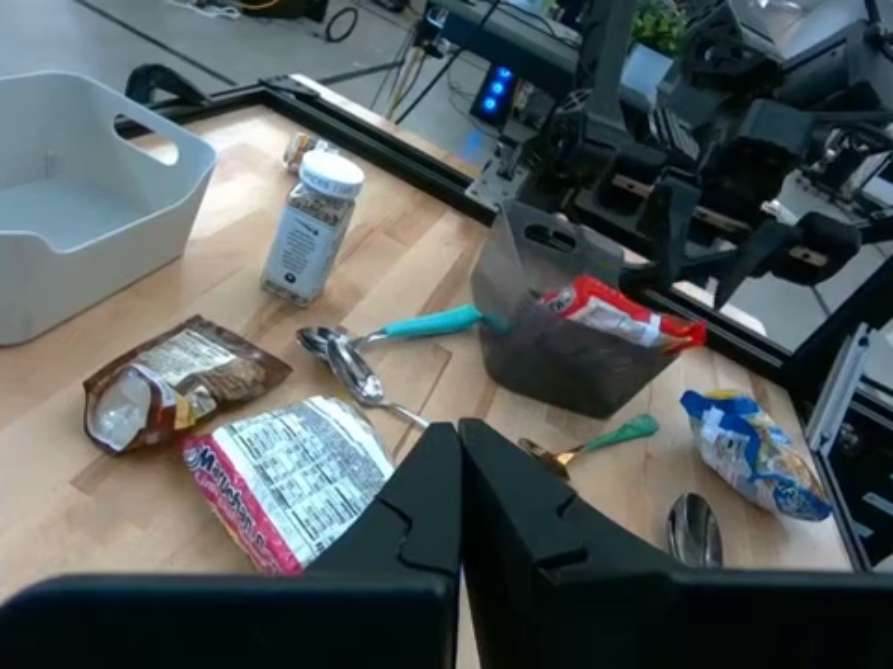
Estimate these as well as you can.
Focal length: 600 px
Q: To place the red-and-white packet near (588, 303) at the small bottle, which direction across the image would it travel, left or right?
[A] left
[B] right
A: [A] left
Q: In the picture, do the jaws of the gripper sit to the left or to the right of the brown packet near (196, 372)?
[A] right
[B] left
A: [A] right
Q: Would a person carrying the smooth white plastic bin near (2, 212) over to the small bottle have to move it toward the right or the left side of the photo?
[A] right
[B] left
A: [A] right
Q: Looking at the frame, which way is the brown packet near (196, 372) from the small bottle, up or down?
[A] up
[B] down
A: [B] down
